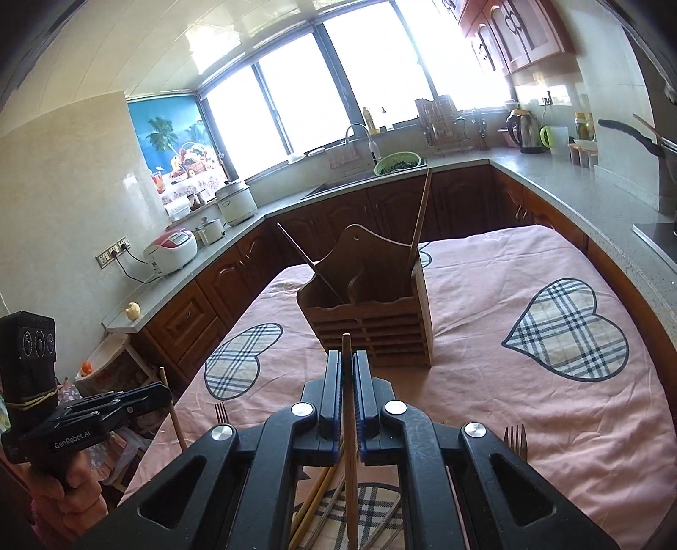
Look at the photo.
ok so the point at column 433, row 124 and the point at column 278, row 193, which one is further away from the camera in this shot
The point at column 278, row 193.

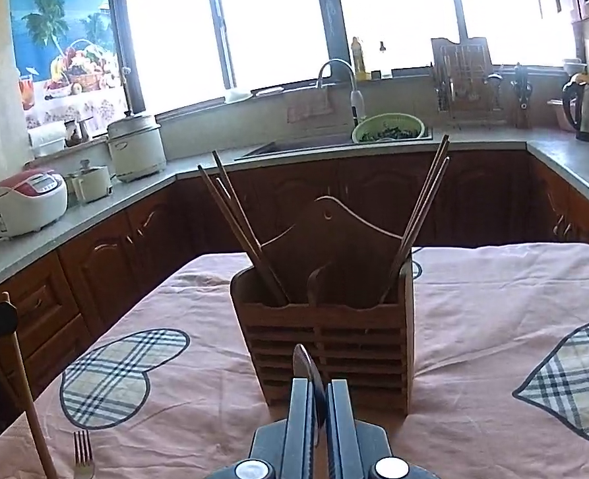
ok so the point at column 43, row 18 and the point at column 49, row 336, which one is further away from the camera in this shot
The point at column 43, row 18.

